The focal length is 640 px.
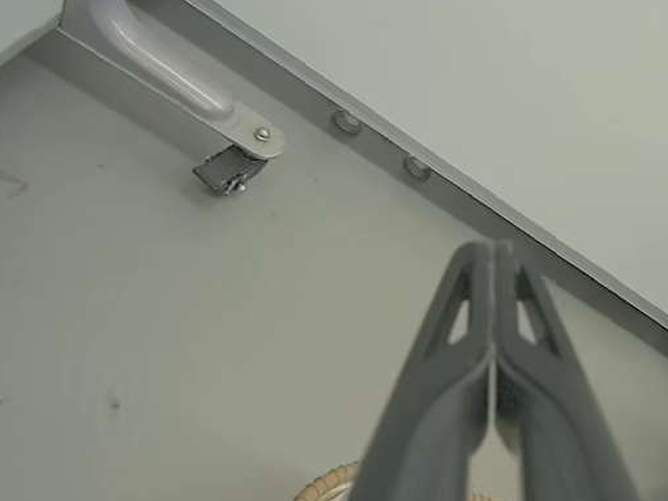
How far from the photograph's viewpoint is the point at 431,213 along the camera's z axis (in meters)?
0.783

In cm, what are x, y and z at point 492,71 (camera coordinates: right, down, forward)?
(15.9, -18.2, 61.5)

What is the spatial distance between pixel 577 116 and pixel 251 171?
0.332 metres

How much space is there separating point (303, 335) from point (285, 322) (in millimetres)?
21

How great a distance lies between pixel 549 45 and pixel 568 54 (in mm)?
20

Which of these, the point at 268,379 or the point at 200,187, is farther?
the point at 200,187

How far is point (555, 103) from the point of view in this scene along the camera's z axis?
2.020ft

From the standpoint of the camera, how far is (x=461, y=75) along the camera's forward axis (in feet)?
2.066

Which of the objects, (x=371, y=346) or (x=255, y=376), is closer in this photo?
(x=255, y=376)

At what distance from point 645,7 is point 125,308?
51.8 centimetres

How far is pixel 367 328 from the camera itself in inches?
25.61

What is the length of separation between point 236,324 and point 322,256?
12.4cm

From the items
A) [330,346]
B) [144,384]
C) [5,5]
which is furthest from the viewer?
[330,346]

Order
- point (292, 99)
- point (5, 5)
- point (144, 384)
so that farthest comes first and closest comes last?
point (292, 99), point (144, 384), point (5, 5)

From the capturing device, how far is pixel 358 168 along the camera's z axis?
2.513 feet

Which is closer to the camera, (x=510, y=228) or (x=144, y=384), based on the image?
(x=144, y=384)

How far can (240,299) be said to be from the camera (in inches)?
23.94

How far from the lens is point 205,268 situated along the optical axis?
1.997 feet

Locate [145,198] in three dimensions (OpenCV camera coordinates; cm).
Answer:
(-16.6, -4.8, 61.8)

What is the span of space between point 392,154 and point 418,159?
0.112 ft

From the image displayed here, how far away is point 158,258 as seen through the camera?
1.945 feet

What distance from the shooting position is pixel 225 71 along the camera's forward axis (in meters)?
0.747

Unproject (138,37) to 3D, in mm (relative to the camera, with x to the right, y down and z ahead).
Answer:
(-162, -183, 574)
